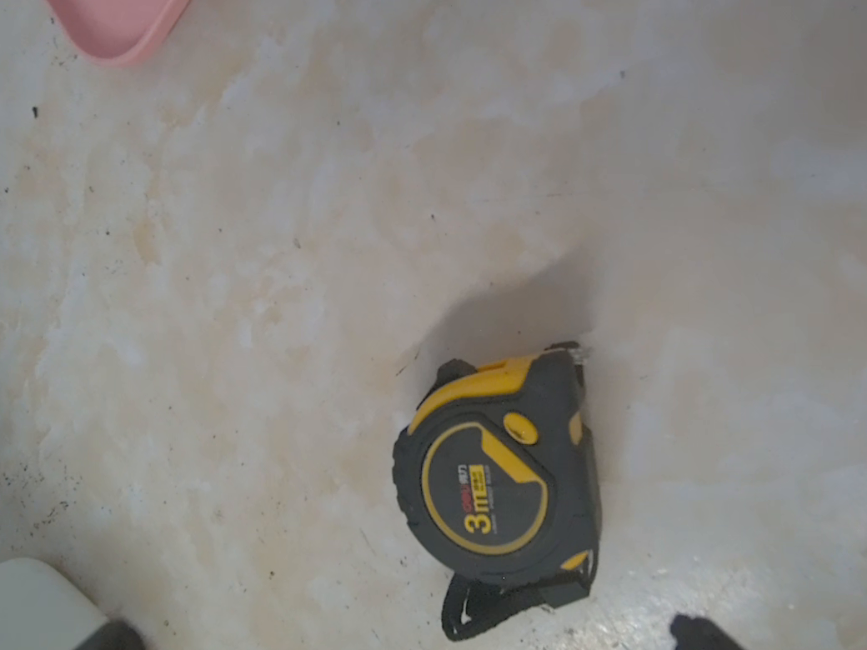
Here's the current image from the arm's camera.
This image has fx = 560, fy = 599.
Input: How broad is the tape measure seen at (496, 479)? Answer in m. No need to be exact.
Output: That'd be about 0.06 metres.
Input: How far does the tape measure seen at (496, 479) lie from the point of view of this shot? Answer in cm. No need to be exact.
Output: Depth: 16 centimetres.
